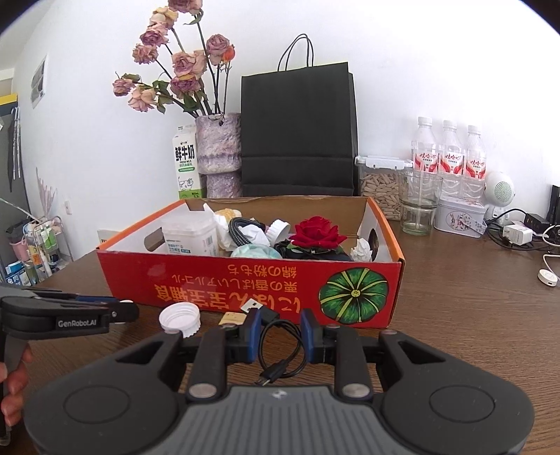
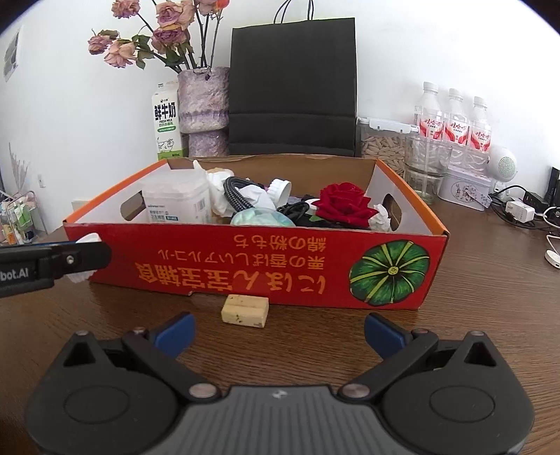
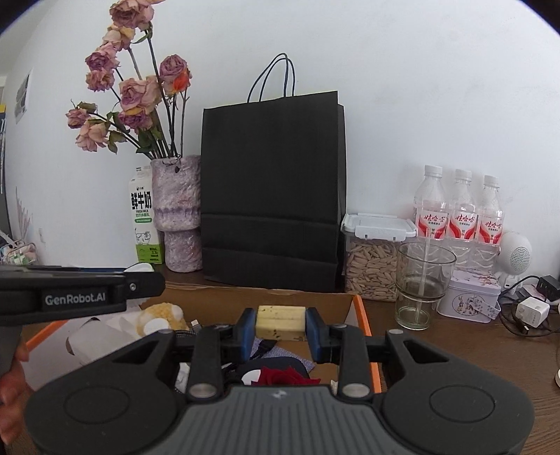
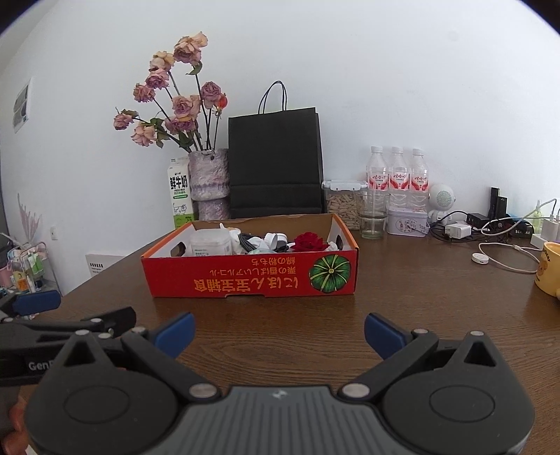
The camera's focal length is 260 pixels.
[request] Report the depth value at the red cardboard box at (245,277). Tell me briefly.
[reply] The red cardboard box at (245,277) sits about 36.7 cm away.
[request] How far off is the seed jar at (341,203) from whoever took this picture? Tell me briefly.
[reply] Depth: 65.9 cm.
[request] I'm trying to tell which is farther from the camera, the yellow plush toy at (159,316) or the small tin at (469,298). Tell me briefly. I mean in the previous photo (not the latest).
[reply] Looks like the small tin.
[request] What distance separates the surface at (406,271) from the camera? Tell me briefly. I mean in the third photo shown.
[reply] Around 31.9 cm.
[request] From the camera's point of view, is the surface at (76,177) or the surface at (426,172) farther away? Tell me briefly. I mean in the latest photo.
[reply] I think the surface at (76,177).
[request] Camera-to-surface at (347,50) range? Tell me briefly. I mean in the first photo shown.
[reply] It's roughly 46.9 cm from the lens.
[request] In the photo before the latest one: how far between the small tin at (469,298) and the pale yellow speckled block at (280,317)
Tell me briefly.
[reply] About 35.1 cm apart.
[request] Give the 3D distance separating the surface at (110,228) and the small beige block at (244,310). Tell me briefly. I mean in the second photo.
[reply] Estimated: 12.6 cm.
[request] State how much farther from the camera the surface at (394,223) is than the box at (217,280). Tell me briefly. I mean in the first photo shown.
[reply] Just about 26.1 cm.
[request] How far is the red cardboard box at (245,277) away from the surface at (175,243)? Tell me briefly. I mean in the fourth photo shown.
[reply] Estimated: 20.0 cm.
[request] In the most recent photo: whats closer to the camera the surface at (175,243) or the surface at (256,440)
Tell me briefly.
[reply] The surface at (256,440), by the look of it.
